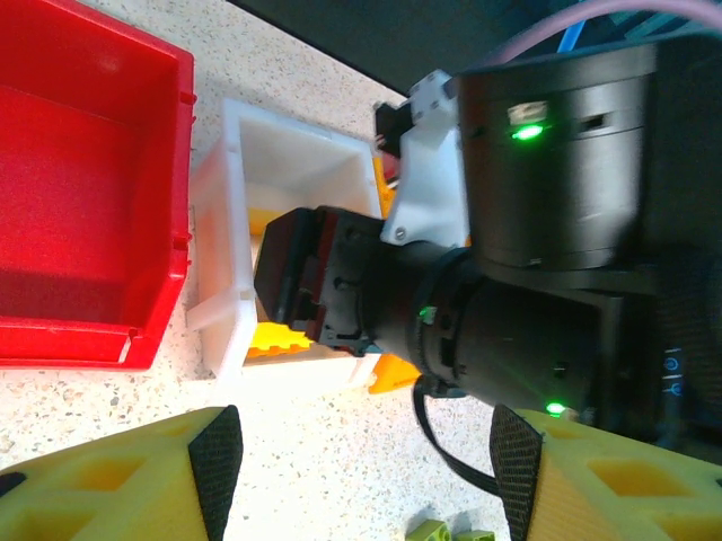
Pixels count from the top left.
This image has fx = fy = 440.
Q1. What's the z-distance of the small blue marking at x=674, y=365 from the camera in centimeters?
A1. 10.7 cm

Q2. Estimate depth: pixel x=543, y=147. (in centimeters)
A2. 10.7 cm

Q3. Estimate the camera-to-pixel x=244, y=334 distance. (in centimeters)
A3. 23.4 cm

